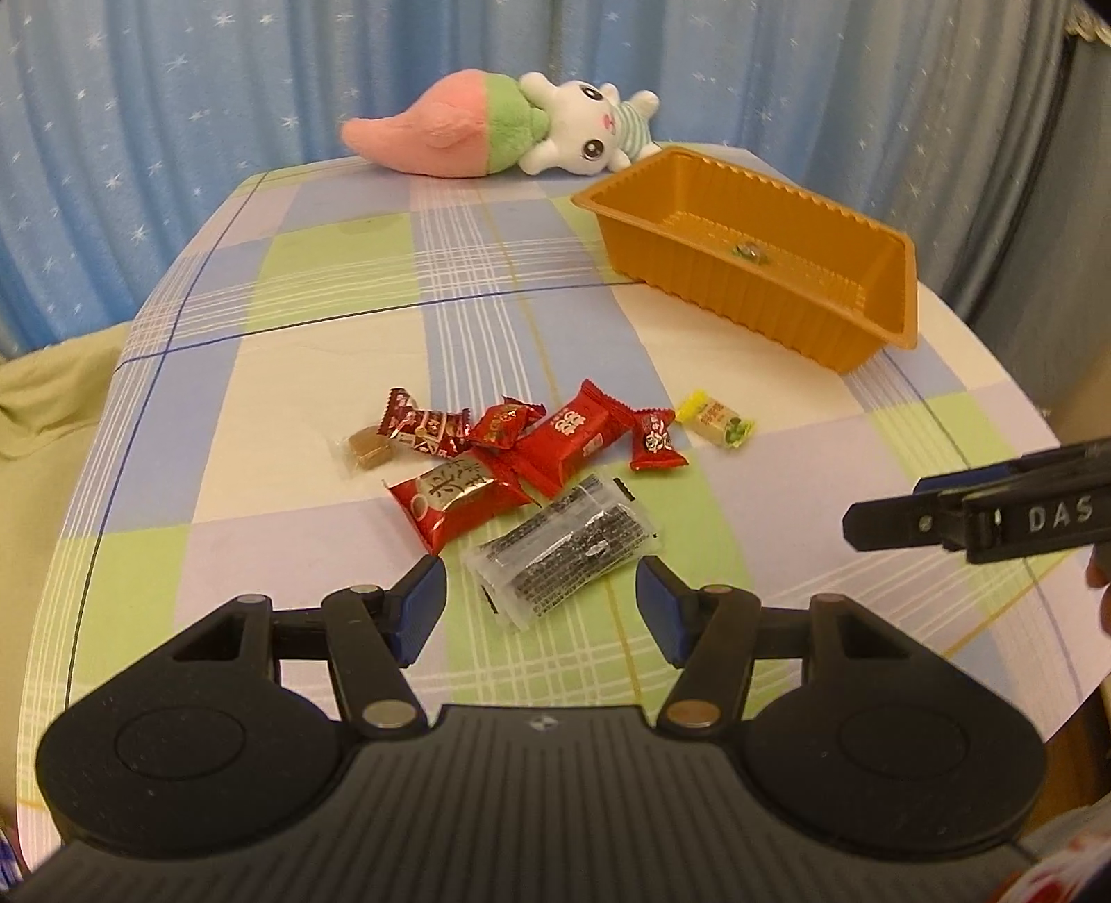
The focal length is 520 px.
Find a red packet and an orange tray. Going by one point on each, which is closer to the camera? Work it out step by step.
Red packet: pixel (653, 453), depth ≈ 27.3 cm
Orange tray: pixel (746, 246), depth ≈ 42.1 cm
Comparison: 27.3 < 42.1
Answer: red packet
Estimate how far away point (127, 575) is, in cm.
21.7
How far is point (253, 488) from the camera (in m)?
0.263
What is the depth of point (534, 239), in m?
0.446
